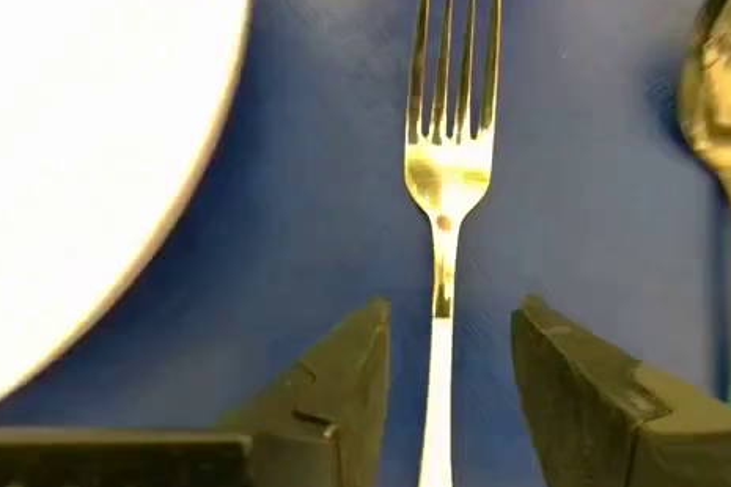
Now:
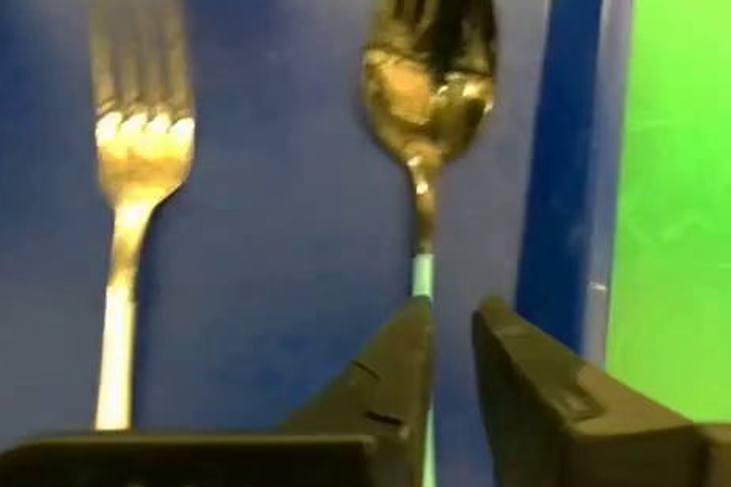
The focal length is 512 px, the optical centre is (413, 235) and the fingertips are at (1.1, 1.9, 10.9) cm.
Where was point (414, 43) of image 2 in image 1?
out of view
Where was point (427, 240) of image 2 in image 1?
out of view
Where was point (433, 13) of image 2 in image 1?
out of view
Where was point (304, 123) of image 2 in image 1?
[599, 132]
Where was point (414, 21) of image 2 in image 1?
out of view
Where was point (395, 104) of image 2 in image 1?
[720, 107]
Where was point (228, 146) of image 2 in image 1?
[525, 151]
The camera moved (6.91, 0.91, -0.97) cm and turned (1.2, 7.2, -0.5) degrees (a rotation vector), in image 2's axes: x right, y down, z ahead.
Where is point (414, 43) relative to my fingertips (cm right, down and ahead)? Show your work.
Same point in image 1: out of view, so can't triangulate
Estimated depth ≈ 15.9 cm
Right of the camera = (x - centre x) * depth / focal length = (414 - 413) * 15.9 / 512 = 0.0 cm
Down from the camera = (y - centre y) * depth / focal length = (43 - 235) * 15.9 / 512 = -6.0 cm
From the fingertips = (right, down, depth) - fingertips = (0.0, -6.0, 15.9) - (1.1, 1.9, 10.9) = (-1.1, -7.9, 5.0) cm
Between the fingers? no
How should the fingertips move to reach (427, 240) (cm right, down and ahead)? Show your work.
Same point in image 1: out of view, so can't triangulate
Estimated depth ≈ 15.4 cm
Right of the camera = (x - centre x) * depth / focal length = (427 - 413) * 15.4 / 512 = 0.4 cm
Down from the camera = (y - centre y) * depth / focal length = (240 - 235) * 15.4 / 512 = 0.2 cm
From the fingertips = (right, down, depth) - fingertips = (0.4, 0.2, 15.4) - (1.1, 1.9, 10.9) = (-0.7, -1.7, 4.5) cm
Between the fingers? no
